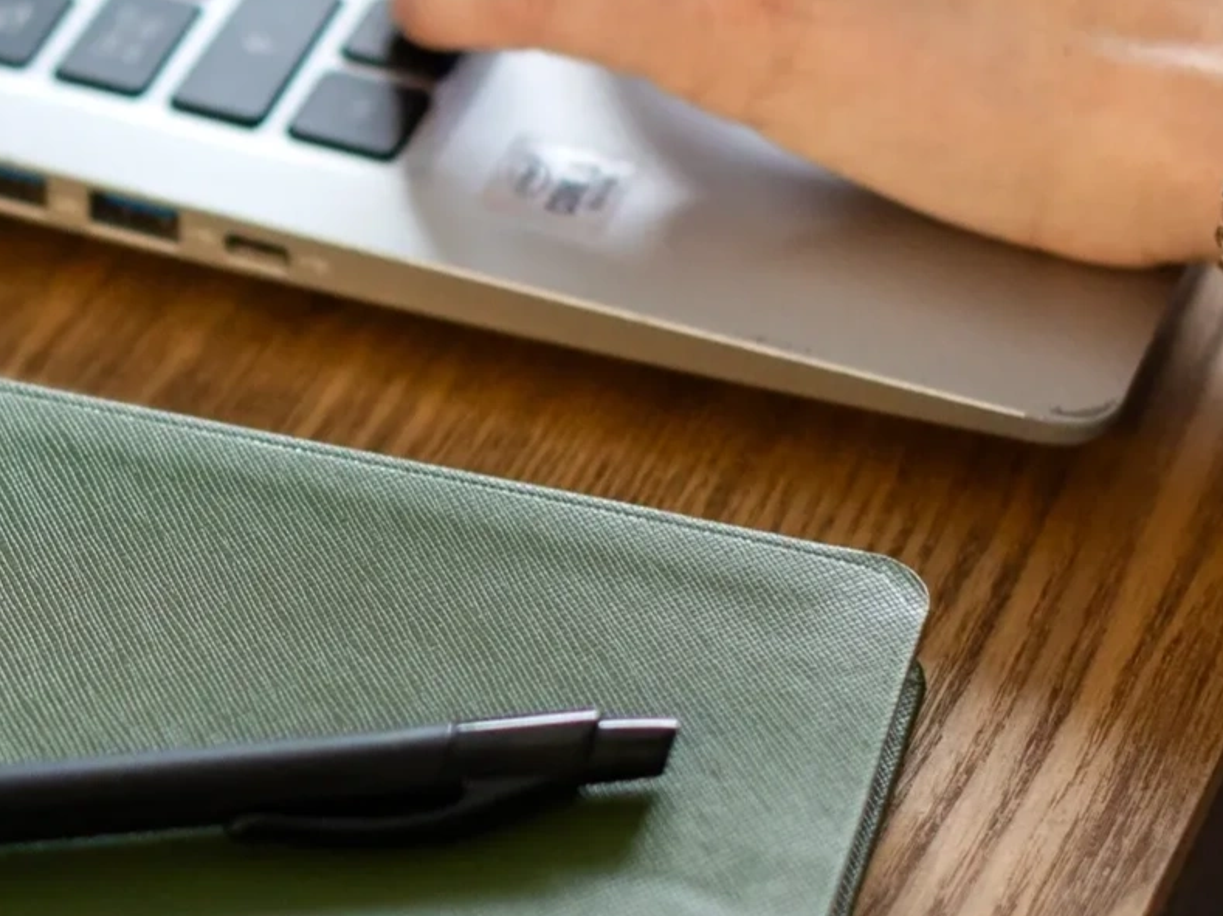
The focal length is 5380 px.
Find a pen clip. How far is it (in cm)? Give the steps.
Pixel: (405, 816)
Edges: (231, 836), (572, 792)
Apparent span = √((572 - 231)² + (836 - 792)²) = 344 px
Real span ≈ 4.0 cm
Distance = focal length × real span / apparent span = 5380 × 4.0 / 344 = 62.6 cm
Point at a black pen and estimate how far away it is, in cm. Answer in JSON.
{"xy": [99, 805], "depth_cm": 62.4}
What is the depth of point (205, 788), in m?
0.624
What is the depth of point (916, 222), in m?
0.715
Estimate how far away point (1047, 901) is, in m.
0.644
